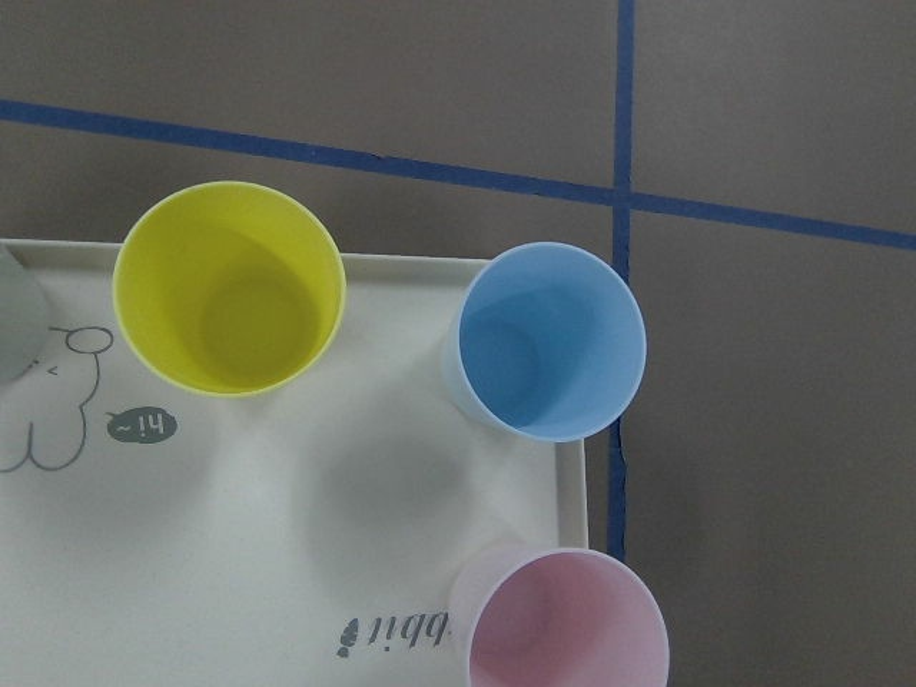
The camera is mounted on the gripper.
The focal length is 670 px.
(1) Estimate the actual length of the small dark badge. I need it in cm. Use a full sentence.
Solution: The longest side of the small dark badge is approximately 2.9 cm.
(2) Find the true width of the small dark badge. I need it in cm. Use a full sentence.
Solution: A grasp on the small dark badge requires a jaw opening of about 1.6 cm.
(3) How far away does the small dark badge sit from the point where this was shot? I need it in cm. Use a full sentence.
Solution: From the viewpoint of this photo, the small dark badge is 29.4 cm away.
